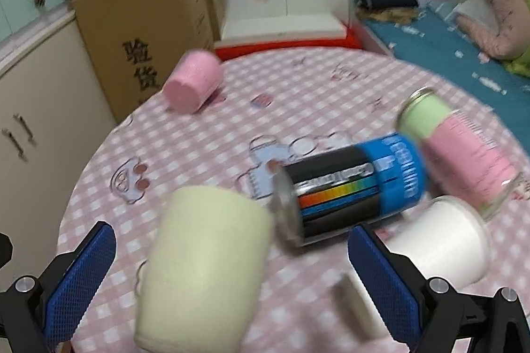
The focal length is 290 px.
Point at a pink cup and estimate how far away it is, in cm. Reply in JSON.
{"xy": [192, 82], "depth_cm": 35.3}
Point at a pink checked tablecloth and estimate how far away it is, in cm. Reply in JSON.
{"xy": [183, 144], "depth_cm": 33.8}
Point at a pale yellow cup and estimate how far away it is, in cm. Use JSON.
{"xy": [204, 272], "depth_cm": 14.3}
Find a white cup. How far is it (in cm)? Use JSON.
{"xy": [439, 245], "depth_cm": 13.2}
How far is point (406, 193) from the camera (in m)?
0.183
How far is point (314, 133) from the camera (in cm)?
31.6
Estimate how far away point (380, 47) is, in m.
1.138
